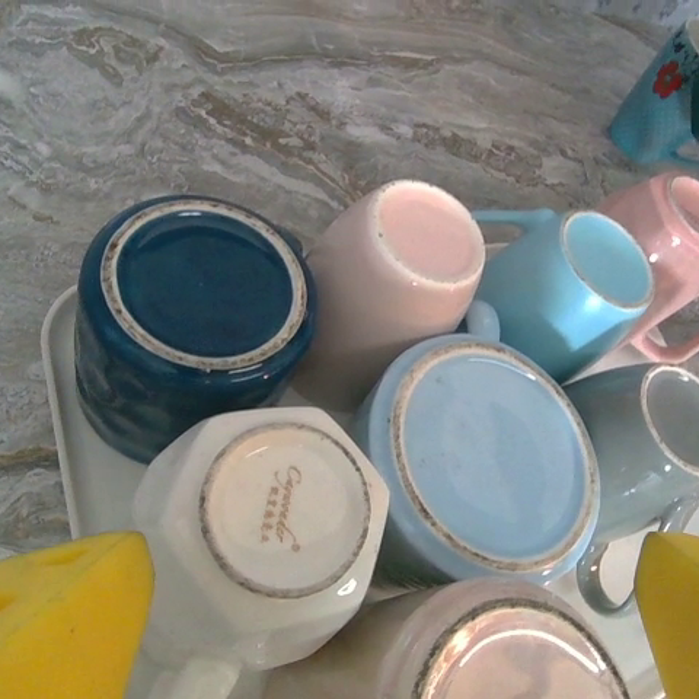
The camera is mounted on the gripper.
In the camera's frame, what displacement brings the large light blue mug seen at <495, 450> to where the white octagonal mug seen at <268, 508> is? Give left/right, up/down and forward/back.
Left by 7.3 centimeters, down by 0.3 centimeters, back by 6.9 centimeters

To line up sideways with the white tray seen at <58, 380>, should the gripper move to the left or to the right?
Left

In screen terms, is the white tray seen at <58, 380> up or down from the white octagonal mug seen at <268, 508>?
Up

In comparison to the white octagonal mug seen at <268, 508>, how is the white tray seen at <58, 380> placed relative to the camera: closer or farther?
Farther

